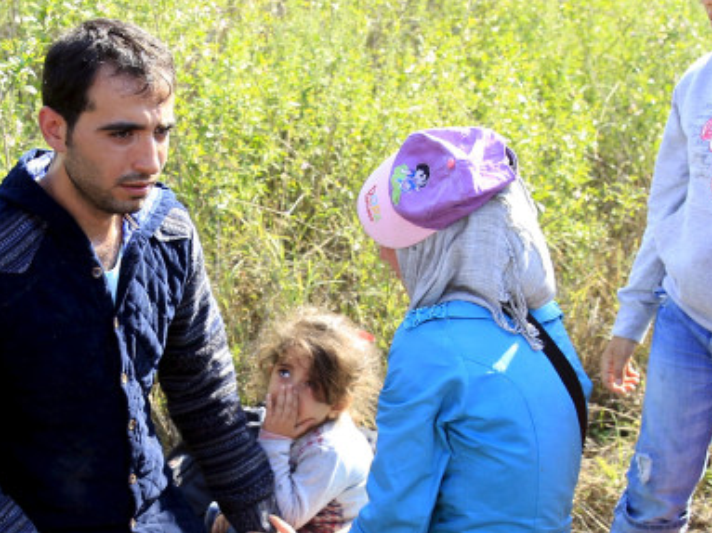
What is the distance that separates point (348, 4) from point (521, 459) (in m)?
3.26

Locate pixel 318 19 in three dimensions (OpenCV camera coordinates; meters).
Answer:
(-0.16, -1.07, 5.28)

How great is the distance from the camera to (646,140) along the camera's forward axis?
17.8ft

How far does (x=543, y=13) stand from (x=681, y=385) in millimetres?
3655

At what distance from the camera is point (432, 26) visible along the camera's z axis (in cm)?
576

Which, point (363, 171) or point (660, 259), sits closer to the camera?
point (660, 259)

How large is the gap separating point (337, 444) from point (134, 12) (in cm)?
179

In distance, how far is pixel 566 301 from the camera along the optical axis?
4.64 m

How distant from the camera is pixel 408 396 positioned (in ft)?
8.85

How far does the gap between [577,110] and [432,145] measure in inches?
85.3

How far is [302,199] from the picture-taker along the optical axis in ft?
14.7

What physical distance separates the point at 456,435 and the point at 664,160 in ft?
3.21

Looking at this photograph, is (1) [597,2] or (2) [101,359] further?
(1) [597,2]

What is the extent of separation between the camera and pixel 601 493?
3.98 m

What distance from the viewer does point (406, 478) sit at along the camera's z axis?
8.85ft

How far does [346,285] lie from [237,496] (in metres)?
1.32

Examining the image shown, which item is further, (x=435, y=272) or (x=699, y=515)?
(x=699, y=515)

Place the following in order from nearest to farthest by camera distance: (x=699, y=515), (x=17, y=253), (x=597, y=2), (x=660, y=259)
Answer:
1. (x=17, y=253)
2. (x=660, y=259)
3. (x=699, y=515)
4. (x=597, y=2)

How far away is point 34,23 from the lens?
147 inches

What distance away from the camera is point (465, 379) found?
2.65 meters

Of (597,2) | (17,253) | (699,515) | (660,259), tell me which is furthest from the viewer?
(597,2)

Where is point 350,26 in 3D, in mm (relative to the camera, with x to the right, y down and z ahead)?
(-25, -1048, 5339)

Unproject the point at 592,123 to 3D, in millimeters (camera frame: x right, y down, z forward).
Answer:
(960, -581, 4965)
